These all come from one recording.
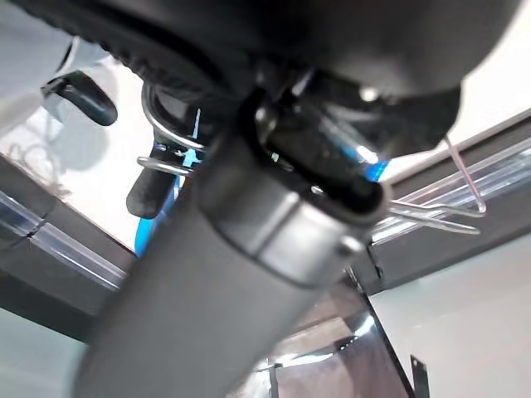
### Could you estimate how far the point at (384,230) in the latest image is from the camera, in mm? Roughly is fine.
617

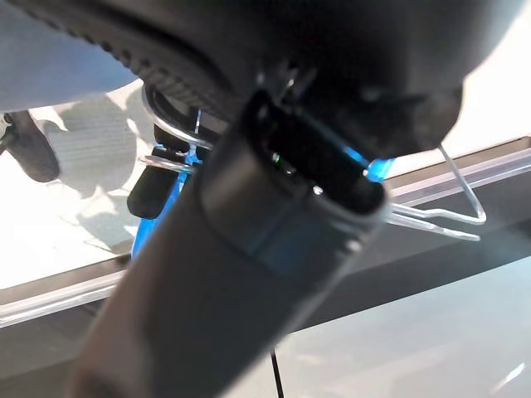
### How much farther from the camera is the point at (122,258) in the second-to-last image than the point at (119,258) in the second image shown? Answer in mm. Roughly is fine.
135

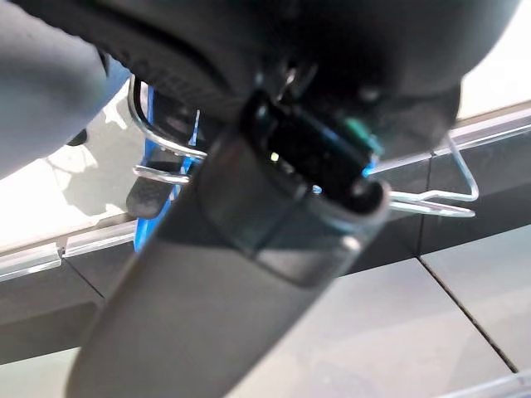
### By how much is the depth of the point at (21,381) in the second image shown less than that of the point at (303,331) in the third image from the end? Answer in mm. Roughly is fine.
377

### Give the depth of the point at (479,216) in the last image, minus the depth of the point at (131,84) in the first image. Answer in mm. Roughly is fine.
95

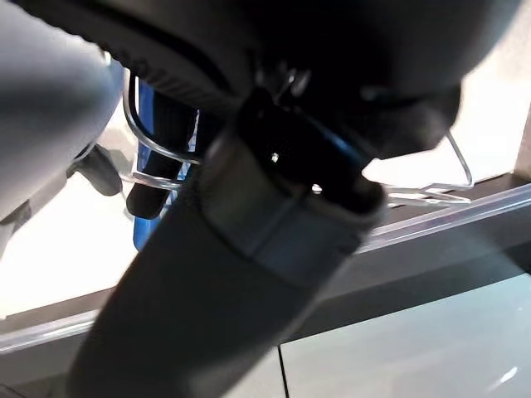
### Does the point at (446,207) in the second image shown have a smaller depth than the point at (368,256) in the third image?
Yes.

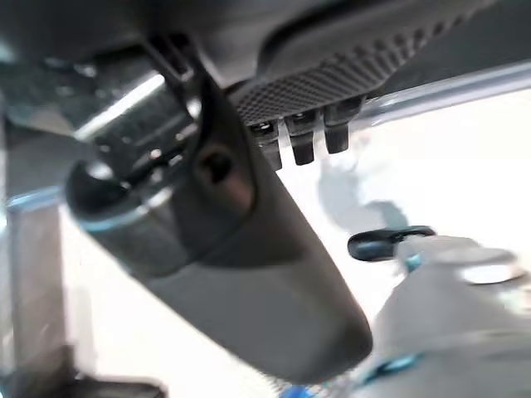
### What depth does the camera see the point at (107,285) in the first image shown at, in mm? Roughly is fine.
633

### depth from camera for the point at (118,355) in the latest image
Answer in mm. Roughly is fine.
452

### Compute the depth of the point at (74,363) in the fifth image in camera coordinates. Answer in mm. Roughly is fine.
443

